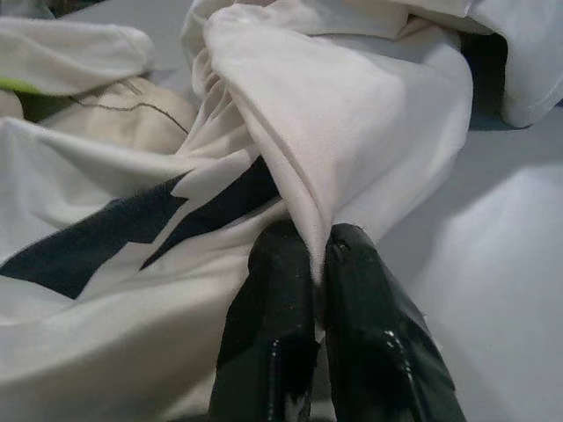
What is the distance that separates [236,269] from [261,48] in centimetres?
8.1

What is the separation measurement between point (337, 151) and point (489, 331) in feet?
0.24

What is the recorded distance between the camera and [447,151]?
0.467ft

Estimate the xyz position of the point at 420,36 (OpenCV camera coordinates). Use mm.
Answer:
(63, -83, 165)

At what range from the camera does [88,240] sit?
116mm

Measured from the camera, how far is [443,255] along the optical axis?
0.13m

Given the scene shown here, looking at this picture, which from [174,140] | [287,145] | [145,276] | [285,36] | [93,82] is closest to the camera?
[287,145]

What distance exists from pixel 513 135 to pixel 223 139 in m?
0.13

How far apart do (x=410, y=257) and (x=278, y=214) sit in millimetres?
59

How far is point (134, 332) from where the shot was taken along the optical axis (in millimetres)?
88

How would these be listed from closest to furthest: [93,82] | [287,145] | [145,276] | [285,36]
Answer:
[287,145]
[145,276]
[285,36]
[93,82]

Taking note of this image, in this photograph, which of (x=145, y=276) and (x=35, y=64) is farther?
(x=35, y=64)

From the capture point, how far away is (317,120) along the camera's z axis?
9.4 cm

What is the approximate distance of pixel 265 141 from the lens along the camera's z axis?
0.09 m

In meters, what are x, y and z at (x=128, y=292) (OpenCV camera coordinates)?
(-0.043, 0.022, 0.099)

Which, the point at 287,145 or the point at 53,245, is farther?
the point at 53,245

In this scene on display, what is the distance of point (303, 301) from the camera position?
0.06m

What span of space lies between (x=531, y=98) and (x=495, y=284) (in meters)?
0.09

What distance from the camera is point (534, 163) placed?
5.85 inches

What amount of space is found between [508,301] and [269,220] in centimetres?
8.2

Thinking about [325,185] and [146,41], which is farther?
[146,41]

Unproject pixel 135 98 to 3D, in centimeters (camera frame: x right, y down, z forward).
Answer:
(-10.1, -7.7, 23.8)

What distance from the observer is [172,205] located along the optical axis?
111 millimetres
